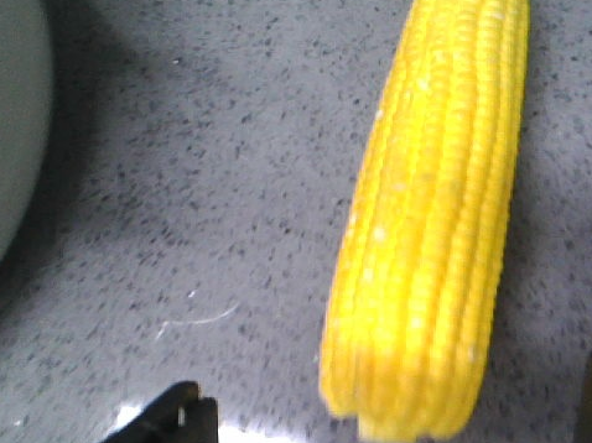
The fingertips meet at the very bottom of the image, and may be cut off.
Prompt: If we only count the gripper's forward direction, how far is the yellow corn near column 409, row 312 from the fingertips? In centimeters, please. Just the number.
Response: 6.2

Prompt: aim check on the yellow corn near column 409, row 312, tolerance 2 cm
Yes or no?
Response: yes

